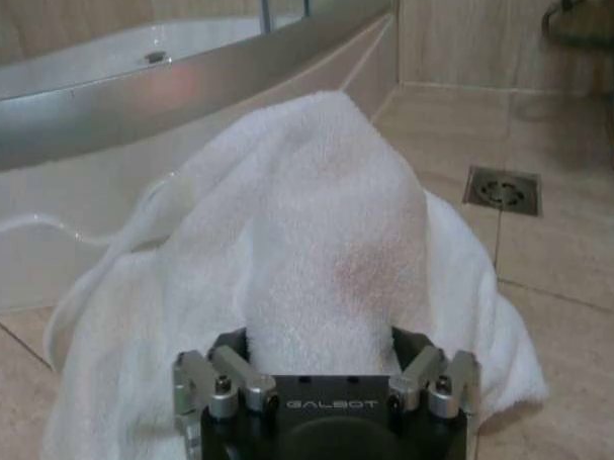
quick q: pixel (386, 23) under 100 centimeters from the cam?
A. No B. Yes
B
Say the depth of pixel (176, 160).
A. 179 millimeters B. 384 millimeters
B
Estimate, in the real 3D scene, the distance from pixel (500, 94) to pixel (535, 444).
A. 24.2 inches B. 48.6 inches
A
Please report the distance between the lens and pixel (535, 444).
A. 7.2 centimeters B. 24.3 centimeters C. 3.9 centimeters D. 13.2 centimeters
B
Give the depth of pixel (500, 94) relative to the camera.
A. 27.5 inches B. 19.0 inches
A
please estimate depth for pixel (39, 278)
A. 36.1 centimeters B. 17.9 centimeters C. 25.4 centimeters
A
